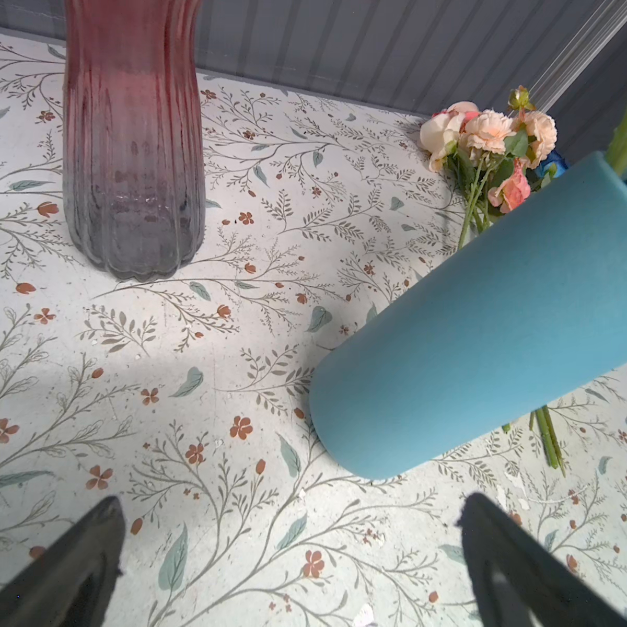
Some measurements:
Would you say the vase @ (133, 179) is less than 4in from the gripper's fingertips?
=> nope
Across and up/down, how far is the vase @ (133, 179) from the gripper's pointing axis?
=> left by 3.8in and up by 2.3in
